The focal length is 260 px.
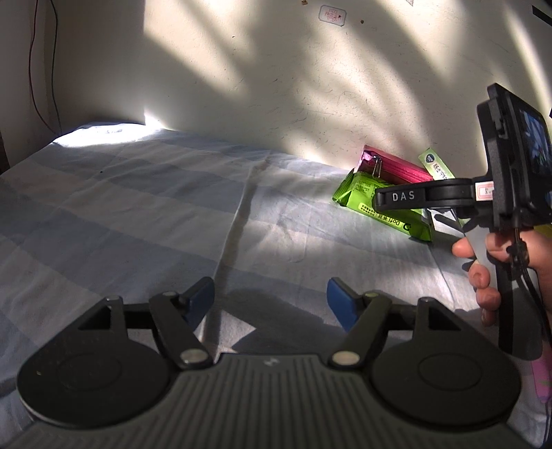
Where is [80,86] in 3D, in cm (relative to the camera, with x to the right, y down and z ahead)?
(-37.2, -26.6, 35.0)

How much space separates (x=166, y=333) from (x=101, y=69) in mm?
484

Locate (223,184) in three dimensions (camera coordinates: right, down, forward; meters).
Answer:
(-0.050, -0.040, 0.274)

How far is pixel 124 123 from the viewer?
14.86 inches

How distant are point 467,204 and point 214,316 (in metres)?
0.18

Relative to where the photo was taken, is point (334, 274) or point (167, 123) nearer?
point (334, 274)

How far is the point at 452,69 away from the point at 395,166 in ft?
0.59

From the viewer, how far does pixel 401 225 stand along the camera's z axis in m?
0.26

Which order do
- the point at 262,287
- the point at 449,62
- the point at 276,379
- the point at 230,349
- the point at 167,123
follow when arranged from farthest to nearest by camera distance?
1. the point at 167,123
2. the point at 449,62
3. the point at 262,287
4. the point at 230,349
5. the point at 276,379

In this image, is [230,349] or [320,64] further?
[320,64]

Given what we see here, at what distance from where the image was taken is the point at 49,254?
0.517 feet

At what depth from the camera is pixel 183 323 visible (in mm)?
78

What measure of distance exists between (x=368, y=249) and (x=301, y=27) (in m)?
0.28

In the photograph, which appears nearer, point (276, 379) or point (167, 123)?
point (276, 379)

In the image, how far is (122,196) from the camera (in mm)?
230

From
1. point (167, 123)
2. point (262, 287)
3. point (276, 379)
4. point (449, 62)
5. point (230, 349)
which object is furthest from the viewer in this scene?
point (167, 123)

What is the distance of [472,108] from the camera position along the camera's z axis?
0.26m

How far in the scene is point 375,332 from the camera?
7.1 centimetres

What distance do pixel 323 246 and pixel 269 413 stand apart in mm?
188

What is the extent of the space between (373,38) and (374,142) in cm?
15.1

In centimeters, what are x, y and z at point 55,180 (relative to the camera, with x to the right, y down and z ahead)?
(-26.3, -5.1, 23.3)

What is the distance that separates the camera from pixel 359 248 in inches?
8.96

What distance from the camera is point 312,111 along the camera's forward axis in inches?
13.14
